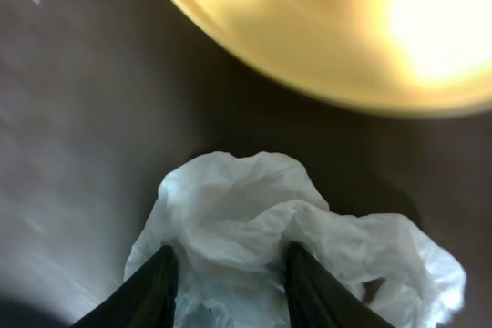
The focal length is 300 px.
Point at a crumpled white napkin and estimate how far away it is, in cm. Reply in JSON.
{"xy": [246, 210], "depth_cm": 9.3}
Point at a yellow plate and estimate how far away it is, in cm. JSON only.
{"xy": [321, 55], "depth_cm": 10.8}
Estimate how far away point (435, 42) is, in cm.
11.0
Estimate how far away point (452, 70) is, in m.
0.11
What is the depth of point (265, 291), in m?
0.09
